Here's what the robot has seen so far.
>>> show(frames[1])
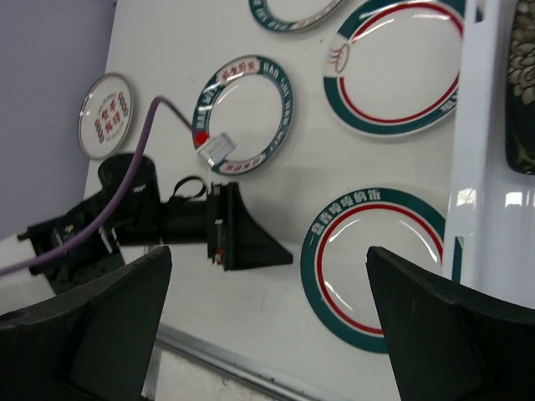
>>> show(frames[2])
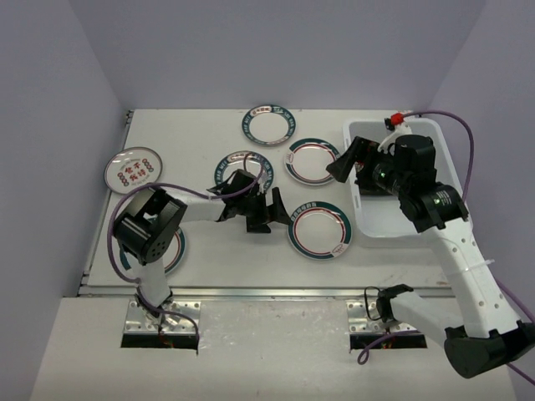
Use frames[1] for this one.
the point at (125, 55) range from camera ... 75 cm.
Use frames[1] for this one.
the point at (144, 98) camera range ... 69 cm.
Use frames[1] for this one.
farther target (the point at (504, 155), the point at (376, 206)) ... The point at (376, 206).
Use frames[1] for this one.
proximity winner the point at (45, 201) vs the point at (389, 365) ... The point at (389, 365).
